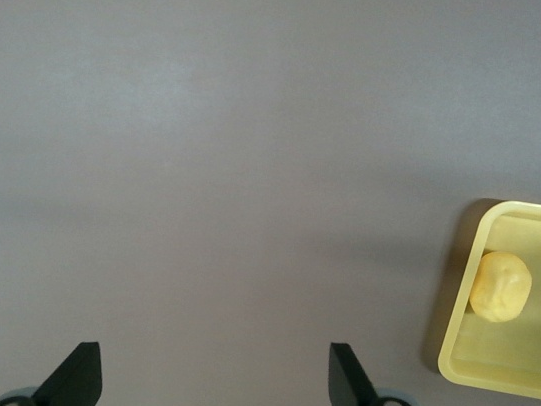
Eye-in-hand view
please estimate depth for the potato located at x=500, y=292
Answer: Approx. 47.2 centimeters
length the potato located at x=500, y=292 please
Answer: Approx. 8.9 centimeters
